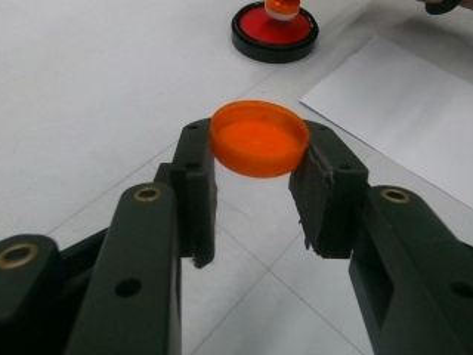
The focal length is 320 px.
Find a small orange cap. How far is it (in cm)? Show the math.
Pixel: (259, 133)
Endpoints: (212, 139), (308, 139)
Size in pixels = 308 - 212 = 96 px
Actual size ≈ 3.0 cm
Distance from the camera = focal length × actual size / size in pixels = 320 × 3.0 / 96 = 10.0 cm
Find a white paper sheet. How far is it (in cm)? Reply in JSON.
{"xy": [458, 136], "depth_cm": 20.7}
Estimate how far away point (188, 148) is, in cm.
9.1
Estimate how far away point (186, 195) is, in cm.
8.2
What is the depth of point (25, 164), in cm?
18.5
